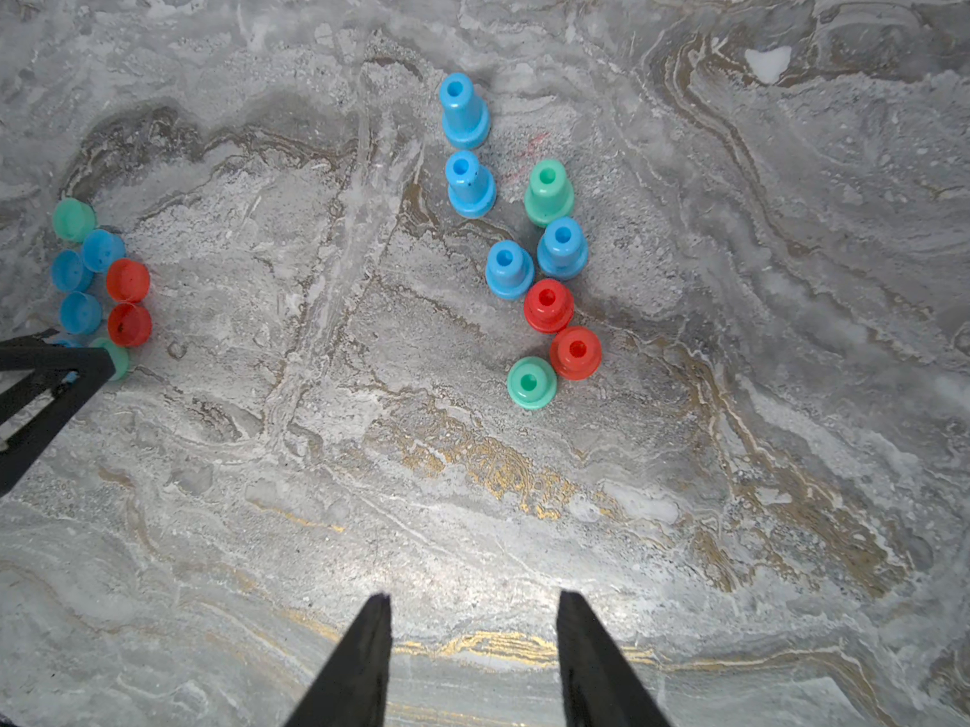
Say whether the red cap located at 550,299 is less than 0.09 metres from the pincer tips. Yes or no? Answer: no
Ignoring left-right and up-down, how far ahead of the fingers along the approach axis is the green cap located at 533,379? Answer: 0.122 metres
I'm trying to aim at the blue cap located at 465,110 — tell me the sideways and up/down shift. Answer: left 0.009 metres / up 0.102 metres
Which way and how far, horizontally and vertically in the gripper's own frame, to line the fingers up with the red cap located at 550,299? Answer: right 0.034 metres / up 0.024 metres
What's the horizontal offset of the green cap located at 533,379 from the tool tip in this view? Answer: right 0.024 metres
